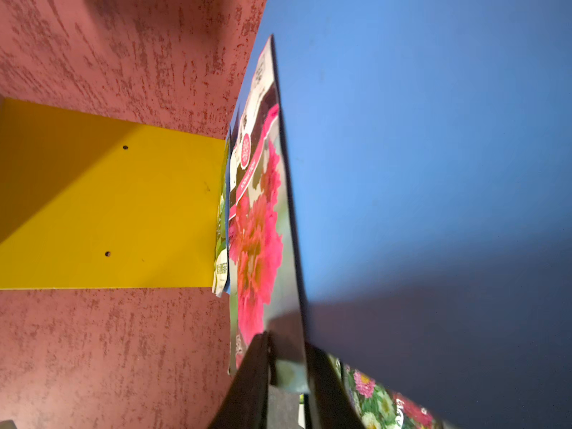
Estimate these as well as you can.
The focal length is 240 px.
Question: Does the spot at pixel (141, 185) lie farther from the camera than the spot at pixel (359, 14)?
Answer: Yes.

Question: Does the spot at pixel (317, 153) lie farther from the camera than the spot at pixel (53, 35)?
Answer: No.

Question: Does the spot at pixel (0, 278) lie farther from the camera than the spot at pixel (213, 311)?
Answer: No.

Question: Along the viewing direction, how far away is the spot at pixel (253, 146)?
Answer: 14.2 cm.

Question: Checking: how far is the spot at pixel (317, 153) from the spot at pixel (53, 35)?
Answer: 50.2 cm.

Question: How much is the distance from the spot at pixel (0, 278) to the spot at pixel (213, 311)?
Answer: 48.4 cm.

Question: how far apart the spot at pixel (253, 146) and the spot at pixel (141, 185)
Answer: 23.5 cm.

